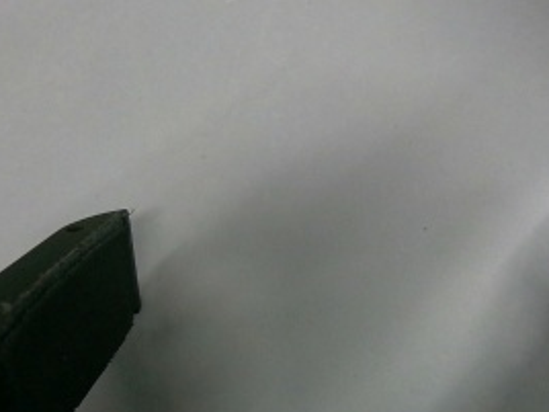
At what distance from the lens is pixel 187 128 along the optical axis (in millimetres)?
123

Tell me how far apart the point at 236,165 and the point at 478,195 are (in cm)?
6.2

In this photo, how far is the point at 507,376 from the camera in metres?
0.091

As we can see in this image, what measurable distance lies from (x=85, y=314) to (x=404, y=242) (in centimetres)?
6.9

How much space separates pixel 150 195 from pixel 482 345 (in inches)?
3.38

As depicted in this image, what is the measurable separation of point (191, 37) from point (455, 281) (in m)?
0.102

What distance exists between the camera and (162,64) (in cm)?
13.2

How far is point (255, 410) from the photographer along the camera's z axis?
0.093 m

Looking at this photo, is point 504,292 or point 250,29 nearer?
point 504,292

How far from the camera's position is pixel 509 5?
5.23 inches

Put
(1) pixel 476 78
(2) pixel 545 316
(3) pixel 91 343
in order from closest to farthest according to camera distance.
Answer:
(3) pixel 91 343, (2) pixel 545 316, (1) pixel 476 78

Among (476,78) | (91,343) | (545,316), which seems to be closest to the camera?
(91,343)

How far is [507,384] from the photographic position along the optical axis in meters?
0.090

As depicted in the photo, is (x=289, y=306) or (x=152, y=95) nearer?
(x=289, y=306)

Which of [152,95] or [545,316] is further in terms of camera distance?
[152,95]

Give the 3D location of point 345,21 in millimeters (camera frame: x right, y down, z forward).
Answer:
(22, -57, 134)

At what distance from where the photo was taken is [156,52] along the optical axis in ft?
0.441

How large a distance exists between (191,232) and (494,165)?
7.9cm

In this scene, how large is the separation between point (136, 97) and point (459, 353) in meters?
0.106

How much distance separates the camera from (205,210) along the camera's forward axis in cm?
11.2

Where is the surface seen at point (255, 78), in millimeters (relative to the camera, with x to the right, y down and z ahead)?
(-5, -36, 128)

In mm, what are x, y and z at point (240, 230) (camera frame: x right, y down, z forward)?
(-8, 6, 109)

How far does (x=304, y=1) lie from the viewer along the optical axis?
13.9cm
